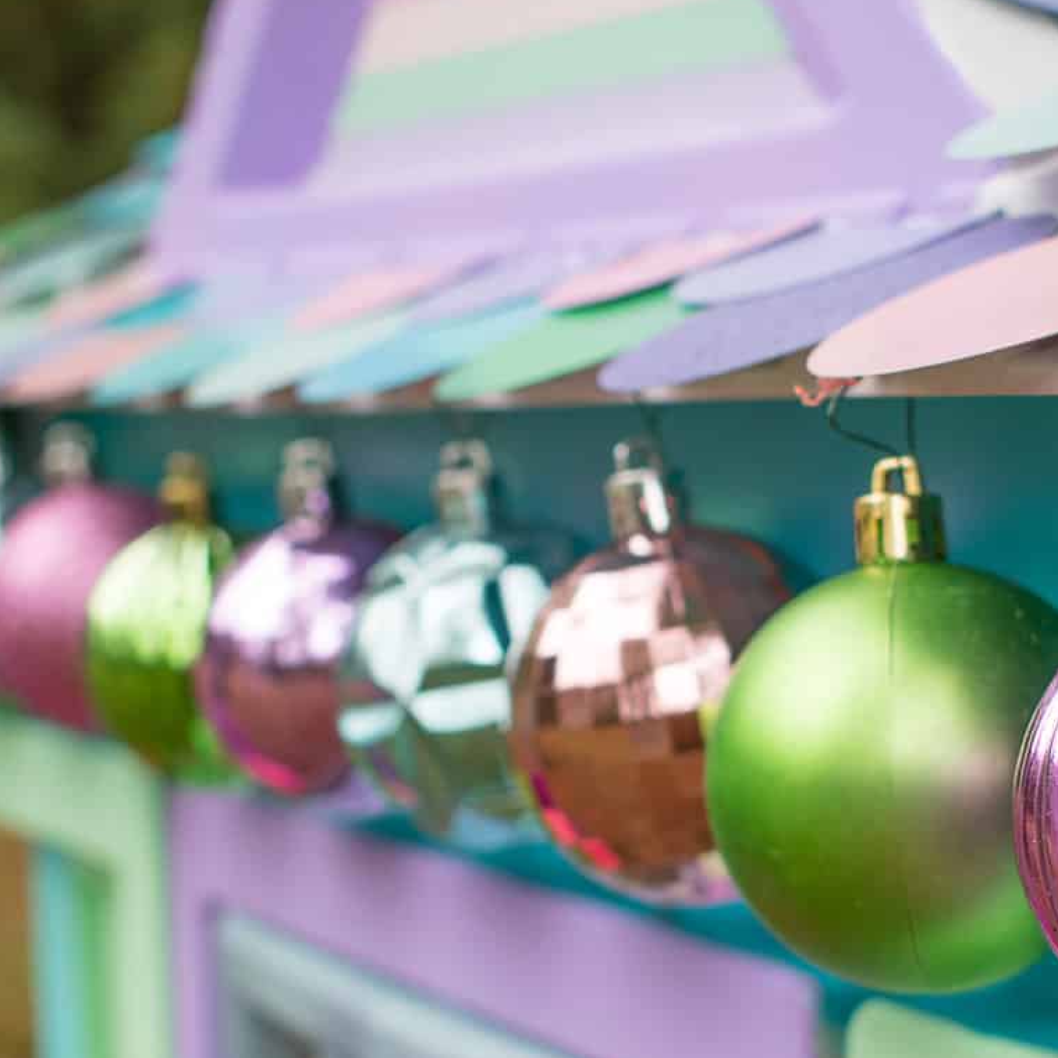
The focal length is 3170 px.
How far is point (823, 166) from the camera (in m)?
0.553
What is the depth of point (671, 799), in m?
0.494
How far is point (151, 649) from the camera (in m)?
0.647
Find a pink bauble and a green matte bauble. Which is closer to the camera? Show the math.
Pink bauble: pixel (287, 652), depth ≈ 59.3 cm
Green matte bauble: pixel (886, 758), depth ≈ 43.1 cm
Depths: 43.1 < 59.3
Answer: green matte bauble
